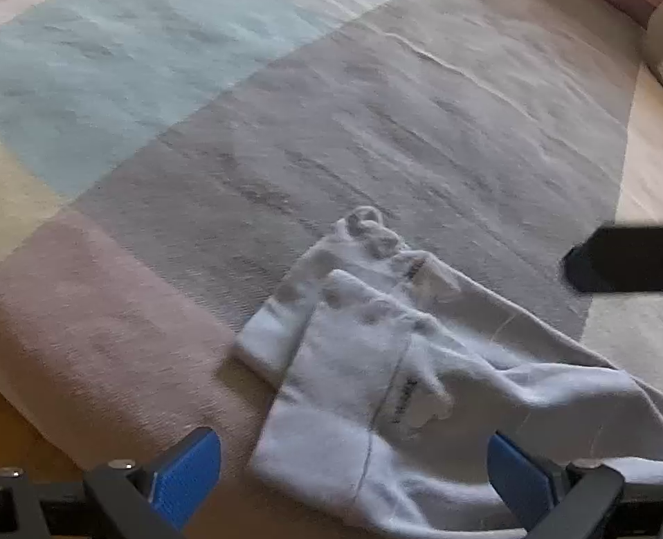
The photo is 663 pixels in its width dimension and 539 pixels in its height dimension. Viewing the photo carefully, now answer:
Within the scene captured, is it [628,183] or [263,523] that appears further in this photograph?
[628,183]

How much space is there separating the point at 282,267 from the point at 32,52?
21.5 centimetres

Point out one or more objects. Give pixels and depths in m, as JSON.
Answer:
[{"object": "pale garment", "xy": [401, 401], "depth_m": 0.192}, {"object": "bed", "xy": [291, 90], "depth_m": 0.290}]

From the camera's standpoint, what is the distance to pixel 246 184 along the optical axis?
243mm

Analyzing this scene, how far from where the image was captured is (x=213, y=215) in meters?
0.23

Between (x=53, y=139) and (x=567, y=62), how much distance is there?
454 mm

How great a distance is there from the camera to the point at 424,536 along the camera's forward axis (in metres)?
0.17

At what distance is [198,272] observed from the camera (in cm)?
21.2

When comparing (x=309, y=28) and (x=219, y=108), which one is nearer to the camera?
(x=219, y=108)

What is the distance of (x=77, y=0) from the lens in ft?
0.98

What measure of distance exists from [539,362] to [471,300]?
43 mm

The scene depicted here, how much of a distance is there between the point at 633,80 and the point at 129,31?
1.726 feet

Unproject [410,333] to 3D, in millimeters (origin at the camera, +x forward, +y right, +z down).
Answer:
(206, 32, 26)

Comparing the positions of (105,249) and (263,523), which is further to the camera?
(105,249)

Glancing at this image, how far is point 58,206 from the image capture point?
209 mm

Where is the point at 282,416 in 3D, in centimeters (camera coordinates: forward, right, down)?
(17.4, -1.7, 5.1)

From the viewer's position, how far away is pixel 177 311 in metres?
0.20

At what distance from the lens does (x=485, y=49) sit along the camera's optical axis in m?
0.40
